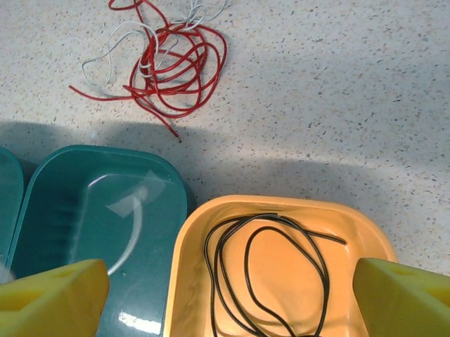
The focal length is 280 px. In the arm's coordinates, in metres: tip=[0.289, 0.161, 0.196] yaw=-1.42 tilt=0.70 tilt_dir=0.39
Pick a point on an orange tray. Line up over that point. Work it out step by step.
Orange tray: at (286, 282)
Spot straight below the gripper: (266, 245)
Error right in the picture ≈ 0.016 m
Error up in the picture ≈ -0.033 m
Picture right, in the arm's axes = (cos(yaw), sin(yaw)) = (cos(-1.42), sin(-1.42)) = (0.150, -0.989)
Picture up, in the arm's axes = (-sin(yaw), cos(yaw)) = (0.989, 0.150)
Move = error right × picture right + error up × picture up = 0.016 × (0.150, -0.989) + (-0.033) × (0.989, 0.150) = (-0.030, -0.021) m
New position = tip + move = (0.289, 0.161) + (-0.030, -0.021) = (0.259, 0.140) m
Length of the move = √((-0.030)² + (-0.021)²) = 0.037 m
Already lined up (within 0.02 m)? 0.037 ≥ 0.02, so no
